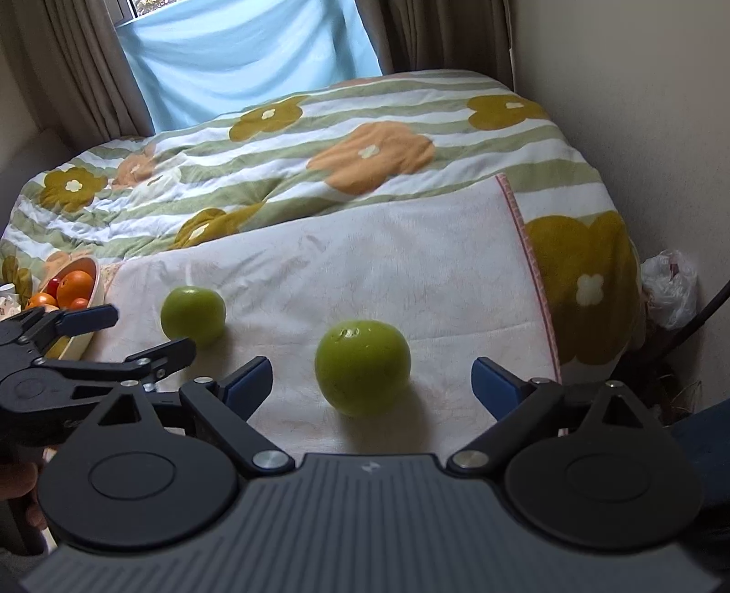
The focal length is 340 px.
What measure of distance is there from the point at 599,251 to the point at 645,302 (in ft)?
0.673

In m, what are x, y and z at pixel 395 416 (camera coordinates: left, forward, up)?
(-0.016, 0.191, -0.080)

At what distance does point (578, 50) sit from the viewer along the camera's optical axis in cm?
61.0

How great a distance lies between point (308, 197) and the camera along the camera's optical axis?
2.115ft

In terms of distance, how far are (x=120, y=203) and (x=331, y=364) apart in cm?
114.4

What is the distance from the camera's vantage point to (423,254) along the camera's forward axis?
266 mm

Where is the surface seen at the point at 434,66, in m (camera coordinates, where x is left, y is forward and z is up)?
(-0.260, 1.143, 0.859)

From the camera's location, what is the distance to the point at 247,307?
267 millimetres

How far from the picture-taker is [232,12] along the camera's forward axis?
101.0 cm

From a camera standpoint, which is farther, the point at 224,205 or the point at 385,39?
the point at 385,39

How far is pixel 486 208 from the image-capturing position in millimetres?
277

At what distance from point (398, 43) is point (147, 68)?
117.2 centimetres

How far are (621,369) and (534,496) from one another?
0.691m

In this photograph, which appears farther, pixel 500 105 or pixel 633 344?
pixel 500 105

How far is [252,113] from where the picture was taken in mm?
1011

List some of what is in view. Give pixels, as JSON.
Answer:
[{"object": "black cable", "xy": [694, 324]}, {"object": "white plastic bag", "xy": [671, 288]}]

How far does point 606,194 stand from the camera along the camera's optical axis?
466 mm

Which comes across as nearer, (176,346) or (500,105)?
(176,346)
